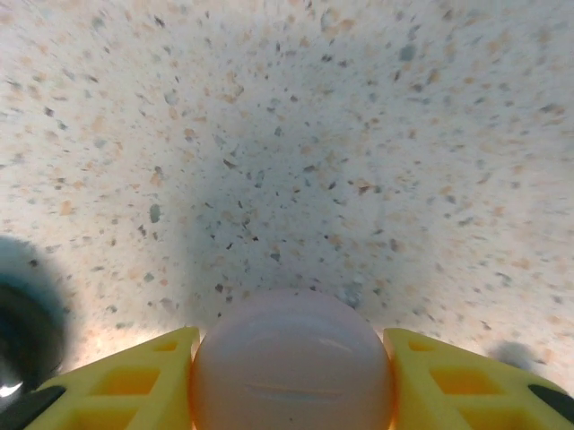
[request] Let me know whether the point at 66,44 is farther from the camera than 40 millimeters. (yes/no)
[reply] yes
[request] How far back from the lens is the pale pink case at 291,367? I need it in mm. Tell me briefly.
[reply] Looks like 78 millimeters.
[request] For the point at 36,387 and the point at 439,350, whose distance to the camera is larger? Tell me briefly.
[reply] The point at 36,387 is more distant.
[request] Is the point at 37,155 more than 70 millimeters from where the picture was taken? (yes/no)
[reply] yes
